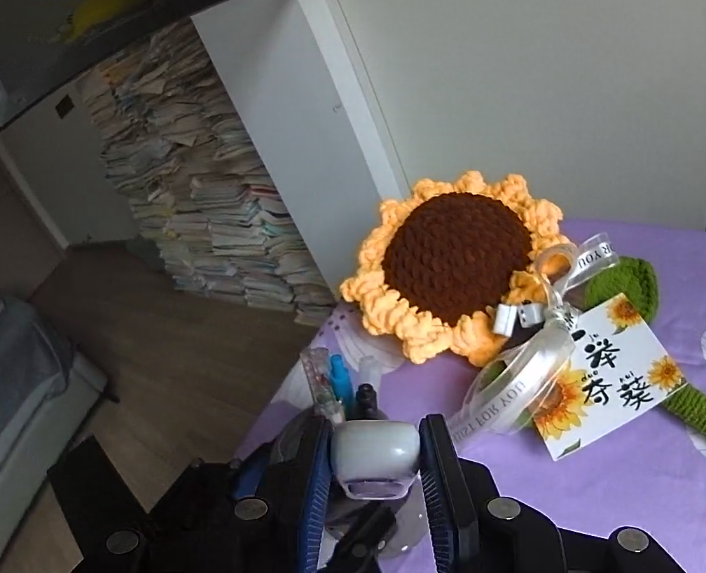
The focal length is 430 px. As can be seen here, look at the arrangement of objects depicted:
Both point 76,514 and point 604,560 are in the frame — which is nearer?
point 604,560

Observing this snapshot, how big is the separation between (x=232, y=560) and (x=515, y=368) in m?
0.231

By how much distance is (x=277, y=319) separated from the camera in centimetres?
137.7

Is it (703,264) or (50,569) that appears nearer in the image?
(703,264)

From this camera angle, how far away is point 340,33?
601mm

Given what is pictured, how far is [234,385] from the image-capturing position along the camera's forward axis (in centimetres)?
121.9

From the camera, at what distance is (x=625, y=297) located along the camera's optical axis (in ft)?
1.005

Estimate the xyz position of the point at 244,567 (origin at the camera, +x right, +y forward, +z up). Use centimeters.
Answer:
(-2.0, 6.4, -5.0)

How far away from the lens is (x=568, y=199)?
62.7 cm

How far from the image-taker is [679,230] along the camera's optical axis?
0.351m

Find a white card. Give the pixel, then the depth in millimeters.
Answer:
(603,390), 250 millimeters

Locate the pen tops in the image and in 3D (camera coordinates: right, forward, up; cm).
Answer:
[340, 390], at (-0.6, 19.7, -4.8)

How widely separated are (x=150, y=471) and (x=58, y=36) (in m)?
1.136

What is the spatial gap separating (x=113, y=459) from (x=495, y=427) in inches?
51.77

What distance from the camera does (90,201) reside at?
2404mm

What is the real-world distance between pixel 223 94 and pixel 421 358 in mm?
778

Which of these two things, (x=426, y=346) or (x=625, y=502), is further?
(x=426, y=346)

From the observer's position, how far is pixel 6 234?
2.787 meters

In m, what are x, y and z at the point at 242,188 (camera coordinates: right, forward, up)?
(-0.286, 1.079, 0.256)
